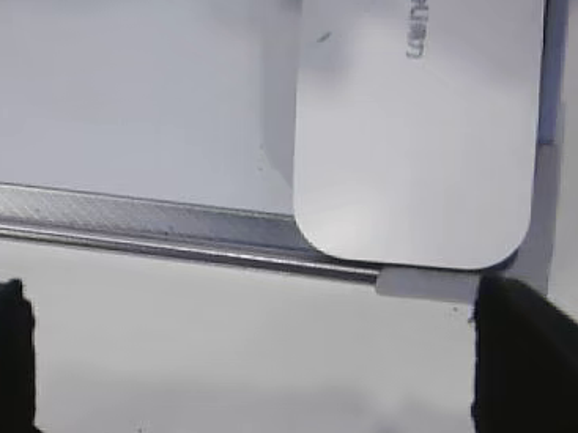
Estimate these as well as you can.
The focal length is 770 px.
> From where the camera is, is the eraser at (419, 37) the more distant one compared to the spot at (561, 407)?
yes
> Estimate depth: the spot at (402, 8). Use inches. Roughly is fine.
8 inches
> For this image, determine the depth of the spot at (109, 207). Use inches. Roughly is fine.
10 inches
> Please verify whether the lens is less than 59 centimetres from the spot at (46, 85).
yes
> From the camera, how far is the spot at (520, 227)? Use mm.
203 millimetres
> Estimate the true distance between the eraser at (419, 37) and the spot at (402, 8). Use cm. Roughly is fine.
1 centimetre
